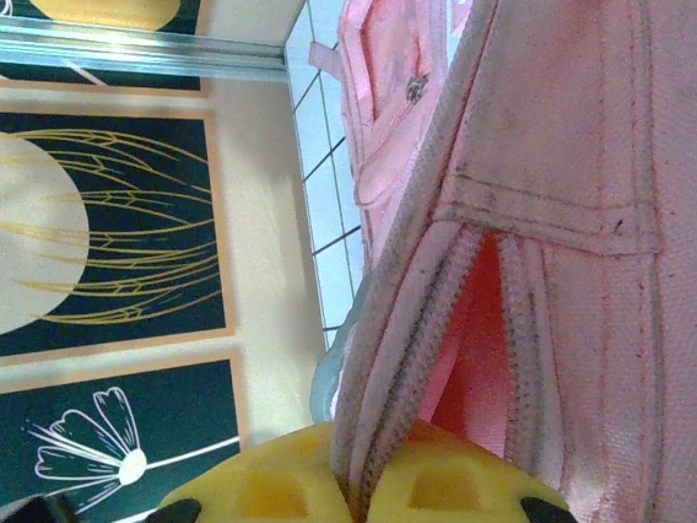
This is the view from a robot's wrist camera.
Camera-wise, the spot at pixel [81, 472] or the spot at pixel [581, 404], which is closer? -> The spot at pixel [581, 404].
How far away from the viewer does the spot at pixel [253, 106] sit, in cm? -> Approximately 73.9 cm.
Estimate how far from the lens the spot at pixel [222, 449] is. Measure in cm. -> Approximately 63.6 cm.
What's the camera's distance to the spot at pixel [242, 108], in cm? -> Approximately 73.2 cm.
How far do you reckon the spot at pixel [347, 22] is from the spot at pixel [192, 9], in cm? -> Approximately 41.0 cm.
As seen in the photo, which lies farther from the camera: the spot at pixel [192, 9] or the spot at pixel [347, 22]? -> The spot at pixel [192, 9].
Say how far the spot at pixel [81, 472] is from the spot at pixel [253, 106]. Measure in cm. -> Approximately 54.7 cm.
